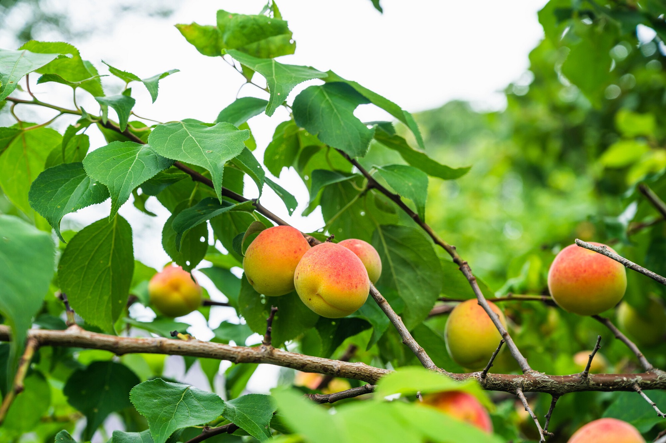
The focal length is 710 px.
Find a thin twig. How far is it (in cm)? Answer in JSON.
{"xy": [456, 259], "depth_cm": 42.7}
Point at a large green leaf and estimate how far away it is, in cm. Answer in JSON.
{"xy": [98, 271], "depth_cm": 41.9}
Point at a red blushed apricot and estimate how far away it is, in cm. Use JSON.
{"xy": [586, 280], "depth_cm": 42.1}
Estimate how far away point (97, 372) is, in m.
0.482
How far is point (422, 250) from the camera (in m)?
0.440
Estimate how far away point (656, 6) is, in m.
0.569
